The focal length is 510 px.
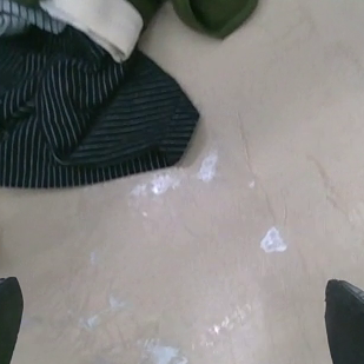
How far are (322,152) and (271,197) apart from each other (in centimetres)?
4.5

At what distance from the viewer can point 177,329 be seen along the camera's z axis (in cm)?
35.0

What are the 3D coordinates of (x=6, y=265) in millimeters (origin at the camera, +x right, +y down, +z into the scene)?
(-139, 67, 405)

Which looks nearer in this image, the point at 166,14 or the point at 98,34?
the point at 98,34

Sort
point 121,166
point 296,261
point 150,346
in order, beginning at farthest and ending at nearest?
point 121,166 > point 150,346 > point 296,261

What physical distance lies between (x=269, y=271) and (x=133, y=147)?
0.129 meters

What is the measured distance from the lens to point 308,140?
13.57 inches

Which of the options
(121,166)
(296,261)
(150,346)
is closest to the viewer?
(296,261)

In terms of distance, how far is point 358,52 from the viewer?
345 millimetres

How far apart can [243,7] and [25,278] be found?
0.261 m

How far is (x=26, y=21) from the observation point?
39.9 cm

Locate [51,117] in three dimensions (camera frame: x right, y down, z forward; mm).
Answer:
(-96, -47, 380)

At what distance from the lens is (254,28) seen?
1.225ft

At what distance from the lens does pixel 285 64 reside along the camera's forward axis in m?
0.360

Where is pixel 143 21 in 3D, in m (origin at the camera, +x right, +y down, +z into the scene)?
(-0.028, -0.117, 0.377)

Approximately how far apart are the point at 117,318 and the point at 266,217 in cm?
13.0

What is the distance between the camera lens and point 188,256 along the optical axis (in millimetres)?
357

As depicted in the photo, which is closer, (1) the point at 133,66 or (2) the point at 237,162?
(2) the point at 237,162

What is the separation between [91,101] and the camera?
1.247ft

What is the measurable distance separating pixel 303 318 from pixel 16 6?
0.312m

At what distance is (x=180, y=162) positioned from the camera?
372 mm

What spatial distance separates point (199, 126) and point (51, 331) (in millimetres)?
190

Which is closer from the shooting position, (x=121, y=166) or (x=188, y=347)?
(x=188, y=347)
